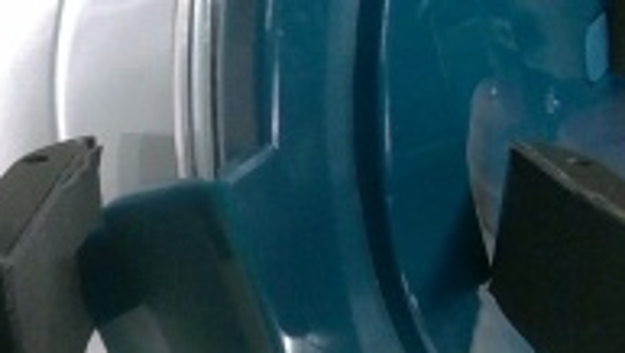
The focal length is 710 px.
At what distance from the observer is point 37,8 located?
0.15 m

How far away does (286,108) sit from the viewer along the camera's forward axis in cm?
8.2

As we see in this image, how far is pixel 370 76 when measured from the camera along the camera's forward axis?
3.52 inches

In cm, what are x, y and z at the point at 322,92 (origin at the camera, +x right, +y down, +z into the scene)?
(0.1, -1.0, 8.6)

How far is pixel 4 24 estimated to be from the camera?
144 millimetres

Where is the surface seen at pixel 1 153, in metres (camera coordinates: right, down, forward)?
(-0.062, -0.005, 0.137)

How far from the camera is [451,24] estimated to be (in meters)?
0.11

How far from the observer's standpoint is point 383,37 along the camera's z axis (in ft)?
0.29

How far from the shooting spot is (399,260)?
0.09 m

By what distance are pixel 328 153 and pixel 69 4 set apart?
0.09 meters

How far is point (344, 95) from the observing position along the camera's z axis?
89 mm

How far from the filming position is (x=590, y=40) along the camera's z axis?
152 mm

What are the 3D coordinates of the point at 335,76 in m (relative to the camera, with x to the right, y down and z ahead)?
(0.003, -0.012, 0.087)
